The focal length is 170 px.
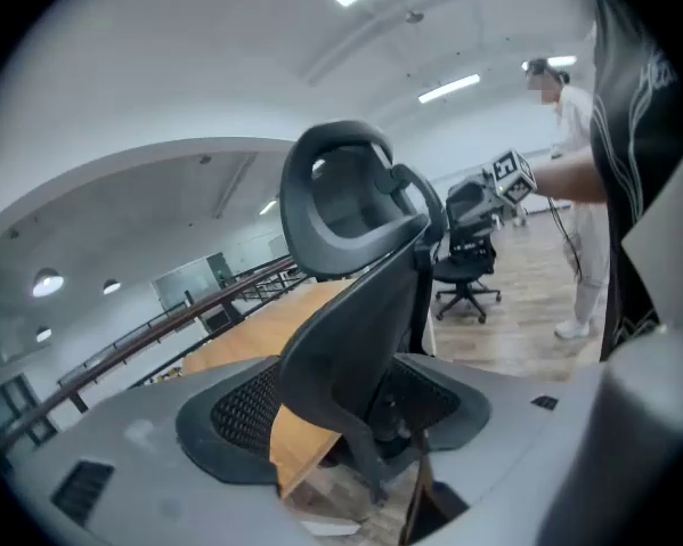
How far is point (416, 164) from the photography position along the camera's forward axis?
3.740 m

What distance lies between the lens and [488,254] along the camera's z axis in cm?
123.4

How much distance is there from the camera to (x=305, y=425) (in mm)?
289

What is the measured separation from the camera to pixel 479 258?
4.438 feet

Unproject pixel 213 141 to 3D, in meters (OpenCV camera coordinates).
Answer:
(-1.063, -1.106, 1.025)

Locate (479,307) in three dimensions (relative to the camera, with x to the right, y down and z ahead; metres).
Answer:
(1.216, 0.301, 1.276)

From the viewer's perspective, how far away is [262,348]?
651 mm

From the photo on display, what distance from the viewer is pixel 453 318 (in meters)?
1.430

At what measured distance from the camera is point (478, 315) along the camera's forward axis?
131.9cm

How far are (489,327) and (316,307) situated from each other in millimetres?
1407

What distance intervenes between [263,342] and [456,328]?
148.1 cm

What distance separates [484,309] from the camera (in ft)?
4.409

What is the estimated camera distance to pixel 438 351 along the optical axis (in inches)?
46.38

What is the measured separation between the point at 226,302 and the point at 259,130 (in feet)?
5.428

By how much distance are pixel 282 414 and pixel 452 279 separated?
1.439m

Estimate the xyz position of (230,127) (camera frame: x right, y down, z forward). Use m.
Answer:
(-0.989, -1.325, 1.104)
